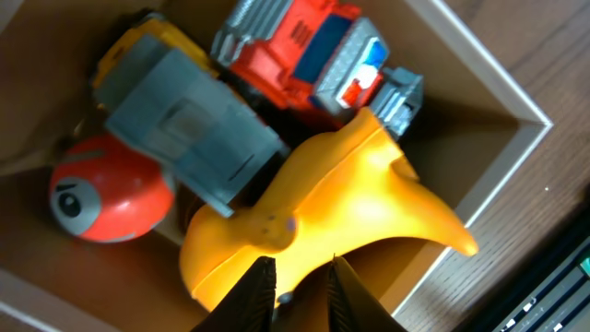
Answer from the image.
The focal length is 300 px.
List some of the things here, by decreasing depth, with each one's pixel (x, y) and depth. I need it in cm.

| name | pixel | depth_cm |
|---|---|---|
| cardboard box | [475, 126] | 15.9 |
| red ball with eye | [103, 190] | 14.1 |
| red toy truck | [322, 61] | 12.8 |
| orange rubber toy | [348, 189] | 12.7 |

